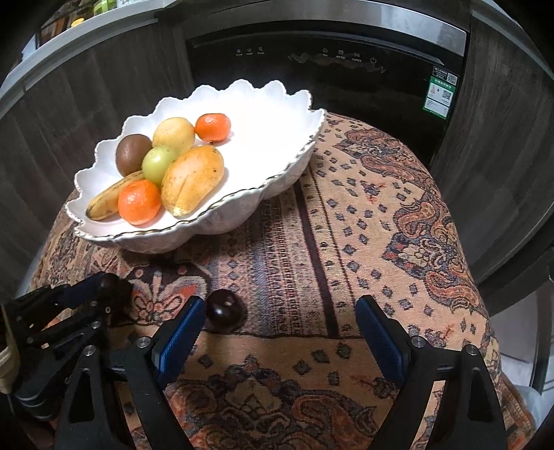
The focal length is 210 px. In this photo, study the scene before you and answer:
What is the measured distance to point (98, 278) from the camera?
13.3 centimetres

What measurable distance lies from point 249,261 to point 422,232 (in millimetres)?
155

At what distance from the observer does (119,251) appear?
0.174 meters

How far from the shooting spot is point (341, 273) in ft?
0.497

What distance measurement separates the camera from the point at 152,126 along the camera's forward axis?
9.64 inches

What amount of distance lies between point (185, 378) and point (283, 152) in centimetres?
21.7

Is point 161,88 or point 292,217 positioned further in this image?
point 161,88

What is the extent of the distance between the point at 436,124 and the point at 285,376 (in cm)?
40.7

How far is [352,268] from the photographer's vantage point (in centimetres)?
15.3

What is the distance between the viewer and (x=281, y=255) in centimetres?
16.4

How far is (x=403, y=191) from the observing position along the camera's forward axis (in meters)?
0.195

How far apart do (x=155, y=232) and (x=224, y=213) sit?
0.136 feet

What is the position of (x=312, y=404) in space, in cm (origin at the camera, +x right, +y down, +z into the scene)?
(2.0, 10.2, 10.1)

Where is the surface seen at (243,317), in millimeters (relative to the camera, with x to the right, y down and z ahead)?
(-25, 54, 138)

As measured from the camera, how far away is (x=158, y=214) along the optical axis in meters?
0.190

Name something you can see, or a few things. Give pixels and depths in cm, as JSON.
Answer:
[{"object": "patterned cloth", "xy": [364, 242], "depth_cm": 16.4}]

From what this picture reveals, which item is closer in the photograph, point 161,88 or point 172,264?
point 172,264

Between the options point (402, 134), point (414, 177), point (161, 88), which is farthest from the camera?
point (161, 88)
